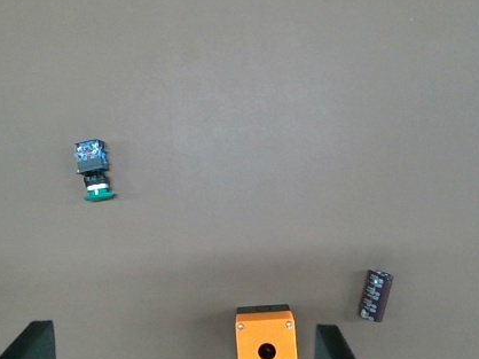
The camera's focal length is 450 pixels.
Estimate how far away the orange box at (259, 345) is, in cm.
55.7
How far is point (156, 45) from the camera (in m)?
0.609
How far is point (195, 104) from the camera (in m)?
0.606
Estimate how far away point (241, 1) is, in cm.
60.1
